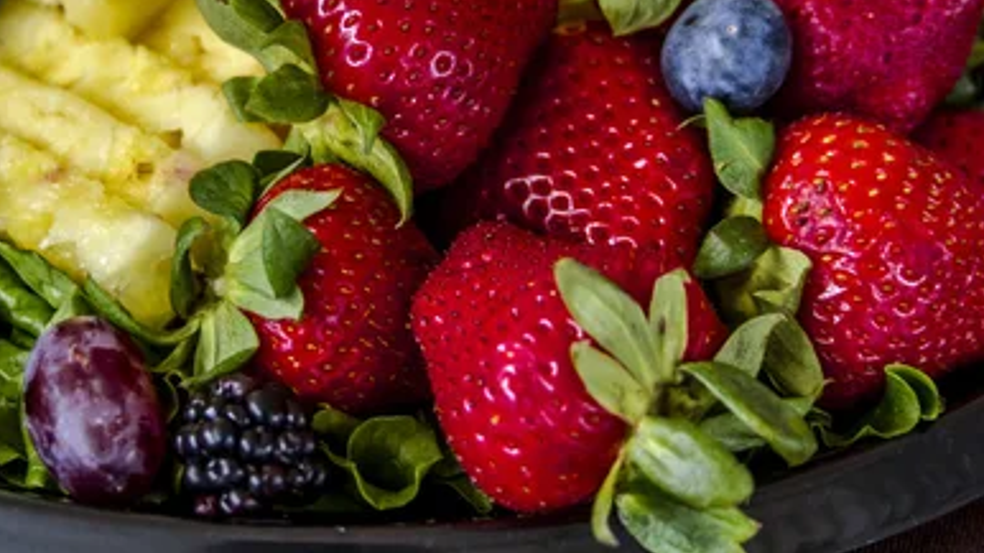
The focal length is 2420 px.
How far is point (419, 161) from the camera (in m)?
0.323
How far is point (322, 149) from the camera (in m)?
0.322
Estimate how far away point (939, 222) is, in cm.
31.3
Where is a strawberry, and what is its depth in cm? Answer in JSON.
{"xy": [587, 388], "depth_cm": 28.4}
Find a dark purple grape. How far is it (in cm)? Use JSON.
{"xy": [95, 414], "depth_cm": 29.9}
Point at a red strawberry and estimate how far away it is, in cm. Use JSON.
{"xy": [513, 373], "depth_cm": 28.9}
